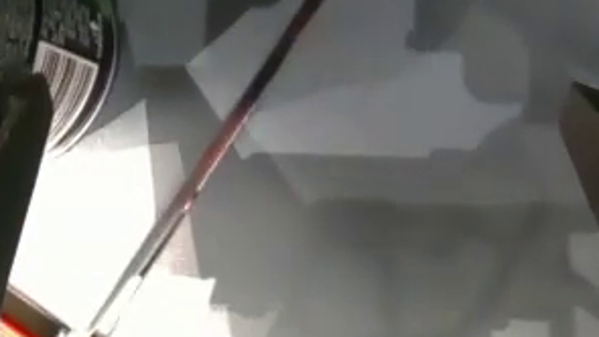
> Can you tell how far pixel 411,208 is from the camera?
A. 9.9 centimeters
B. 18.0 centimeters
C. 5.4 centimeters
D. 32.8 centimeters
B
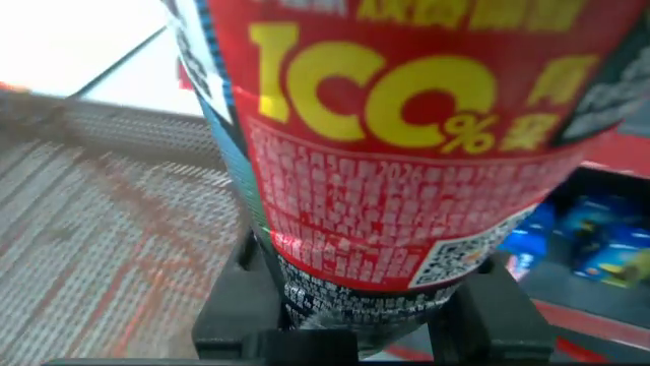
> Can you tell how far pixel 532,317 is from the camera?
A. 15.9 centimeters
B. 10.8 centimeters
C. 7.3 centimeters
C
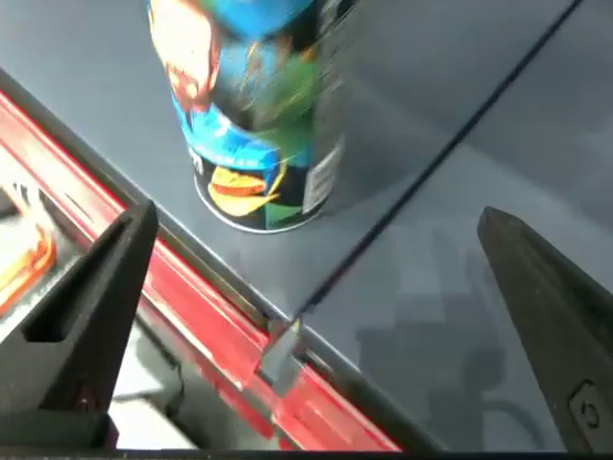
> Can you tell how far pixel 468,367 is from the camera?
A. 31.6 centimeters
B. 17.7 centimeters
B
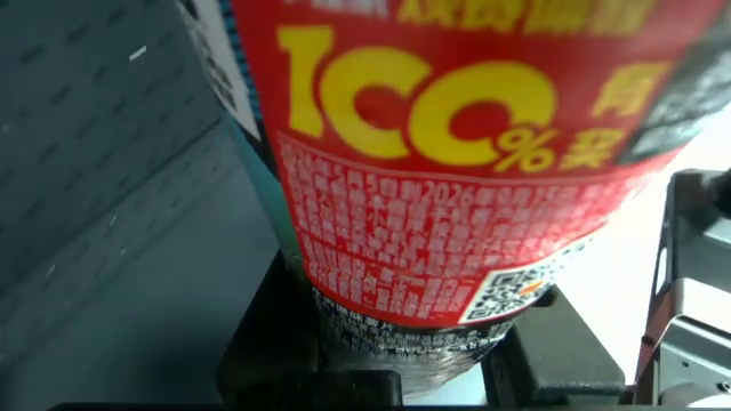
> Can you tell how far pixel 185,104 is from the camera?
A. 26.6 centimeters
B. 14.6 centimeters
A
